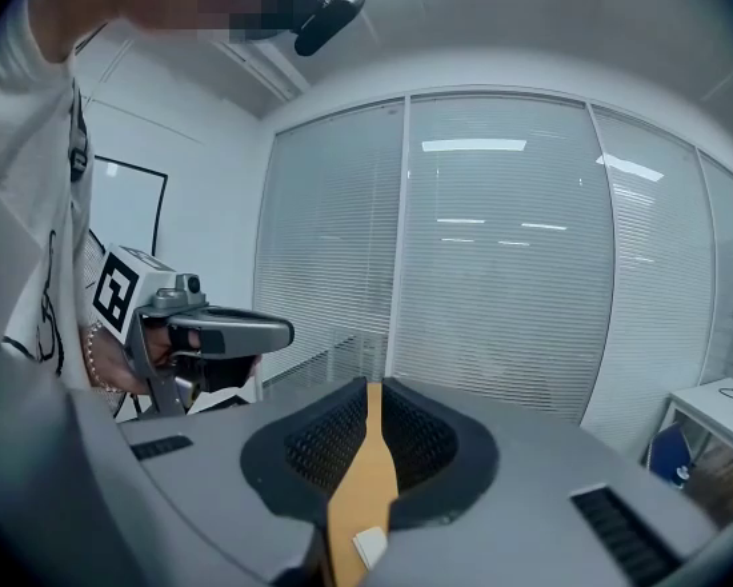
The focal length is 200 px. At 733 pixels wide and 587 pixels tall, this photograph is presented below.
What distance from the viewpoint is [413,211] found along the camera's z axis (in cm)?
96.3

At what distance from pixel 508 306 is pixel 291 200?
4.866 ft

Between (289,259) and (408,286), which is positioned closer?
(408,286)

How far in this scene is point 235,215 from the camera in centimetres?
150.3

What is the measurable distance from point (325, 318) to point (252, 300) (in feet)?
2.493

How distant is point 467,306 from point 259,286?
4.833 ft

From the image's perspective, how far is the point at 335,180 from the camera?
3.737ft

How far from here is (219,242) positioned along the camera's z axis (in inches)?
56.42

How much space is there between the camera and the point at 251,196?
1.452 metres

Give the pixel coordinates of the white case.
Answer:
(369, 546)

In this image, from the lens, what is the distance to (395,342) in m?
1.065

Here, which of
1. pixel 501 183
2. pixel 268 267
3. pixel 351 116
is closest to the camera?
pixel 501 183

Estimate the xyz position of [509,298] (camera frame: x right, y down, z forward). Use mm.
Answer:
(656, 32, 806)

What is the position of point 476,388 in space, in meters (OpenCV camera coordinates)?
(0.551, 0.494, 0.903)

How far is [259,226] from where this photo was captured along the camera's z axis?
1.457 meters

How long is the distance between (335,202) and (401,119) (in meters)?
0.646

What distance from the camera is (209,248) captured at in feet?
4.521

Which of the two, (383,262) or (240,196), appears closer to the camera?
(383,262)
